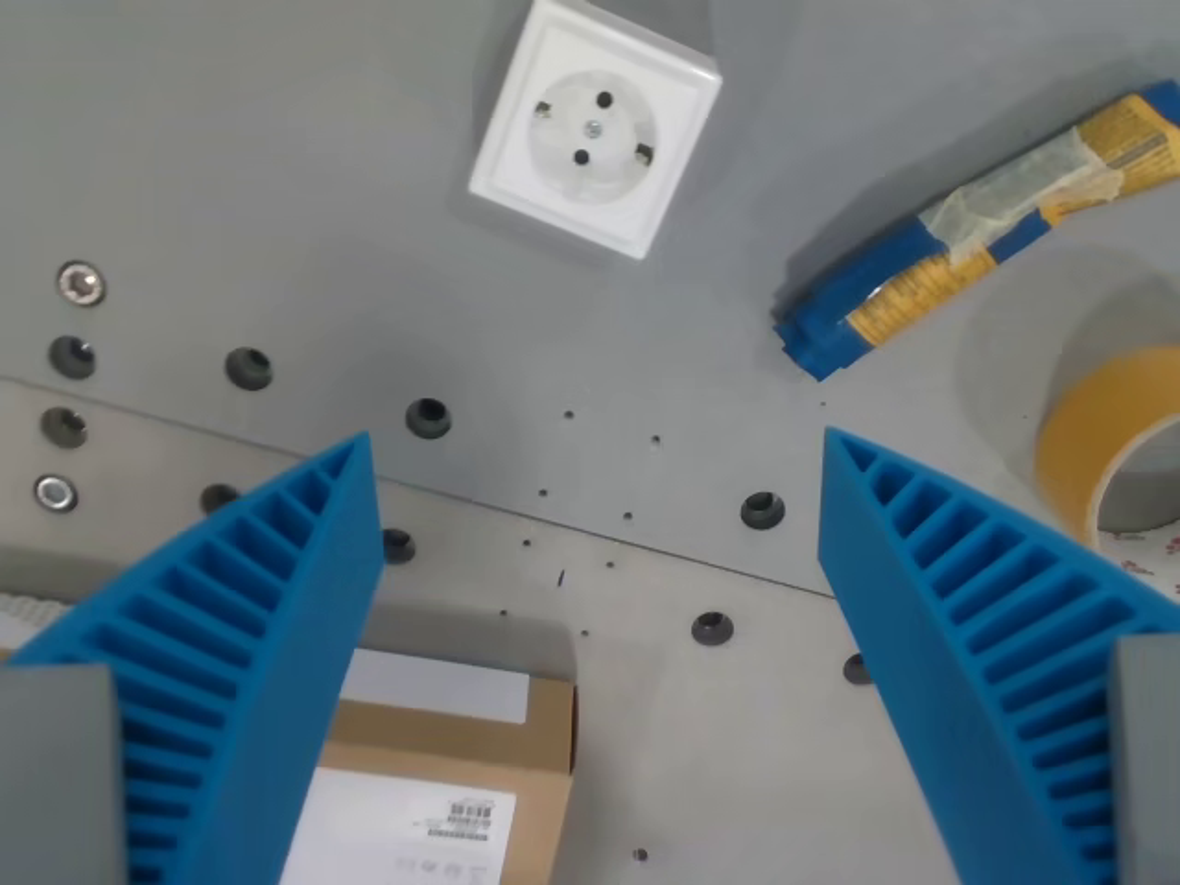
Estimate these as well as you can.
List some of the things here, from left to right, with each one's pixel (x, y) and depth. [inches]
cardboard box: [430, 771]; 17.1 in
white power socket: [598, 118]; 14.1 in
yellow tape roll: [1096, 428]; 16.1 in

